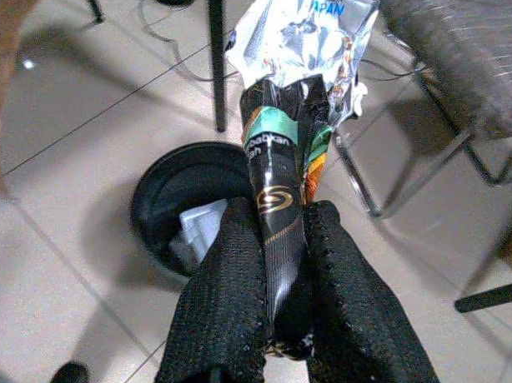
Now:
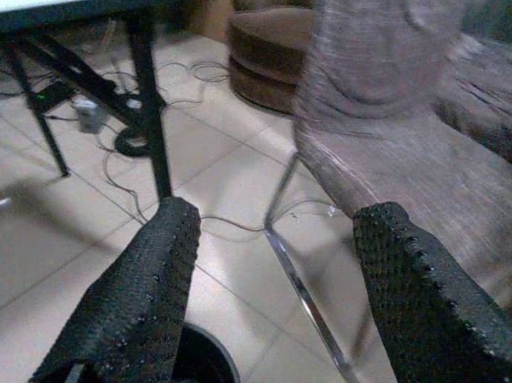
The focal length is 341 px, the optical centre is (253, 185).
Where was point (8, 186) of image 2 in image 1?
[42, 31]
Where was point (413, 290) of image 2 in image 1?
on the gripper
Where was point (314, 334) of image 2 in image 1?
[349, 187]
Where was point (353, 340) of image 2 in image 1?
[387, 195]
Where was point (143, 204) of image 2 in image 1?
[183, 53]
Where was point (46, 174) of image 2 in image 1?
[80, 19]
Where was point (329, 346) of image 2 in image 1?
[363, 198]
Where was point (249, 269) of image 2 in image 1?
hidden
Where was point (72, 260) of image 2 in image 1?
[115, 104]
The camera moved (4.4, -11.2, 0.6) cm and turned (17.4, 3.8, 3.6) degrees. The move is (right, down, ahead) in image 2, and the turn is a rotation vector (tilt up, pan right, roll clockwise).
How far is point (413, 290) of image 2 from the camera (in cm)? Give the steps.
Same point in image 1: it moves with the camera, so can't triangulate
Depth: about 7.0 cm
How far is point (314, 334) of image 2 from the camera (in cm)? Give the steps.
Same point in image 1: (349, 187)
Lens distortion: small
Without the rotation = (349, 187) rotated by (-17.4, -3.8, -3.6) degrees = (332, 287)
Parallax in y = 287 - 334 = -47 px
Pixels from centre = 287 - 185 = 102 px
Depth = (focal length * move down - pixels from centre * move ahead) / parallax = (341 * (-11.2) - 102 * 0.6) / (-47) = (-3819.2 - 61.2) / (-47) = -3880.4 / (-47) = 82.6 cm
